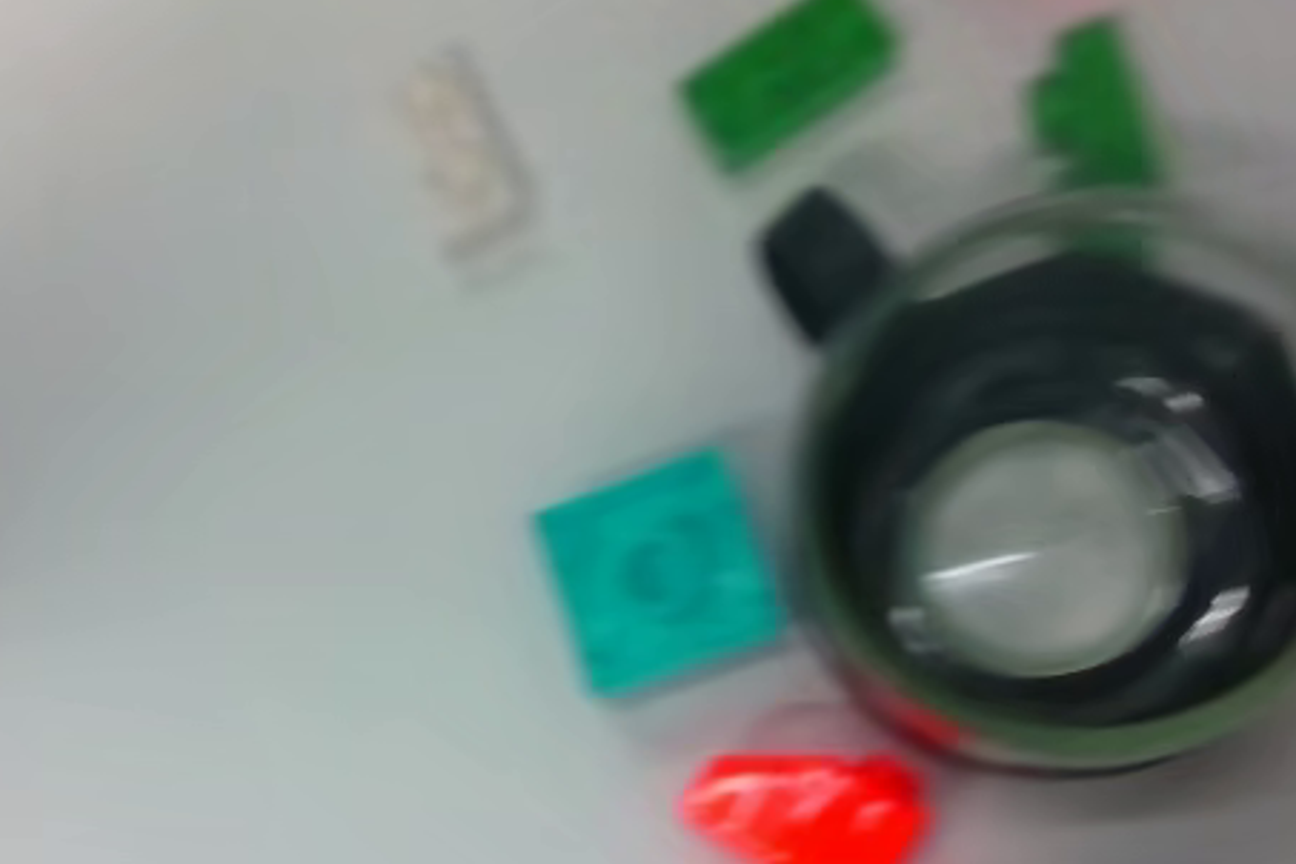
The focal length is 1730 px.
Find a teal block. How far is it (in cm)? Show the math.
Location: (659, 567)
Edge pixels: (621, 478), (699, 675)
Apparent size = √((699 − 621)² + (675 − 478)²) = 212 px
True size ≈ 3.5 cm
Distance from the camera = focal length × true size / apparent size = 1730 × 3.5 / 212 = 28.6 cm
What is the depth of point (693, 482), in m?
0.281
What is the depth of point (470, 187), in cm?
30.2
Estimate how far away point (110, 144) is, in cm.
31.7
